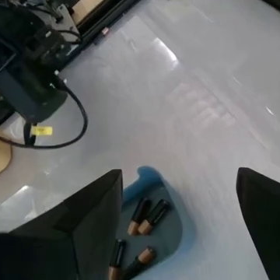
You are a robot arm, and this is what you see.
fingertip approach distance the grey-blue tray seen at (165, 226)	16 centimeters
